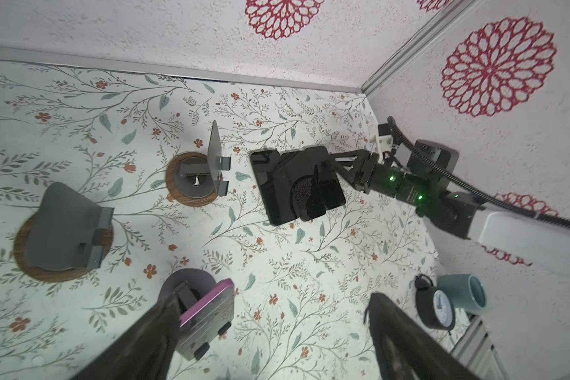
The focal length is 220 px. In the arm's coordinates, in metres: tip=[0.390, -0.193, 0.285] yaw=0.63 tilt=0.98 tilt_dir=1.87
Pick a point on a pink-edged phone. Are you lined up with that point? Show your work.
Pink-edged phone: pixel (207, 304)
Going straight down, the gripper lands at: (209, 299)
Offset right in the image ≈ -0.001 m
Offset up in the image ≈ -0.003 m
Image right, in the arm's axes = (cos(yaw), sin(yaw)) = (cos(0.63), sin(0.63)) = (0.808, 0.589)
Image up, in the arm's axes = (-sin(yaw), cos(yaw)) = (-0.589, 0.808)
Move = offset right × image right + offset up × image up = -0.001 × (0.808, 0.589) + (-0.003) × (-0.589, 0.808) = (0.001, -0.003) m
Goal = tip + move = (0.390, -0.193) + (0.001, -0.003) = (0.391, -0.196) m
Distance to move = √(0.001² + (-0.003)²) = 0.003 m
Lined up (within 0.02 m)? 0.003 < 0.02, so yes
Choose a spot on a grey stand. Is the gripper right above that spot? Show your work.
Grey stand: pixel (192, 282)
Going straight down, the gripper lands at: (209, 299)
Offset right in the image ≈ 0.002 m
Offset up in the image ≈ 0.018 m
Image right, in the arm's axes = (cos(yaw), sin(yaw)) = (cos(0.63), sin(0.63)) = (0.808, 0.589)
Image up, in the arm's axes = (-sin(yaw), cos(yaw)) = (-0.589, 0.808)
Move = offset right × image right + offset up × image up = 0.002 × (0.808, 0.589) + 0.018 × (-0.589, 0.808) = (-0.009, 0.016) m
Goal = tip + move = (0.390, -0.193) + (-0.009, 0.016) = (0.381, -0.177) m
Distance to move = √((-0.009)² + 0.016²) = 0.018 m
Lined up (within 0.02 m)? 0.018 < 0.02, so yes
